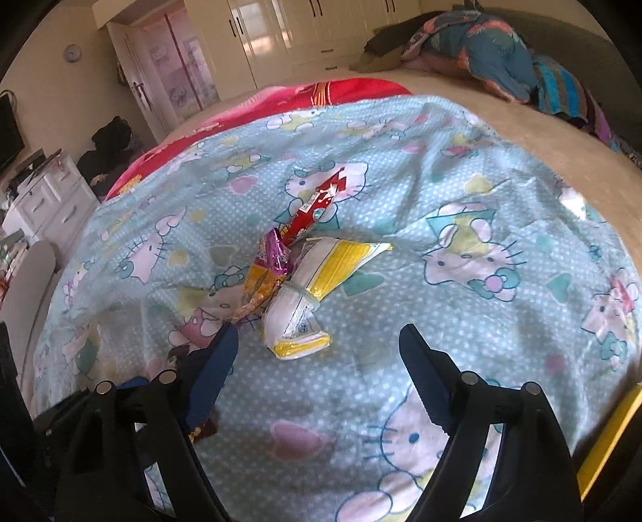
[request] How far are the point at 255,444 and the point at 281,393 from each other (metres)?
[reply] ~0.040 meters
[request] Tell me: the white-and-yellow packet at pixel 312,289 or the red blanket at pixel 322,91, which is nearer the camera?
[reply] the white-and-yellow packet
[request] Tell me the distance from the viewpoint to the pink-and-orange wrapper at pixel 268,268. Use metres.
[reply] ~0.158 meters
